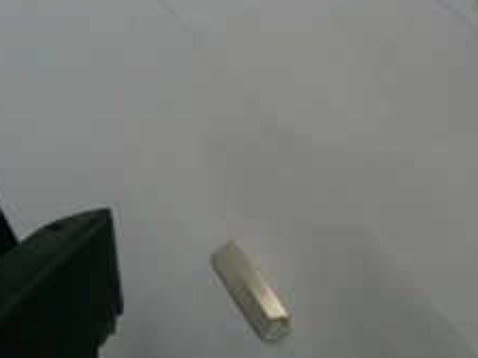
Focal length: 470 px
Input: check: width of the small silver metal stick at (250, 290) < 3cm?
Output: Yep.
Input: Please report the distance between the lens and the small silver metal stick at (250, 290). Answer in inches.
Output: I'd estimate 6.5in.
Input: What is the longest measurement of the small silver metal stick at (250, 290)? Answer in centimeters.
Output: Around 3.8cm, longest side.
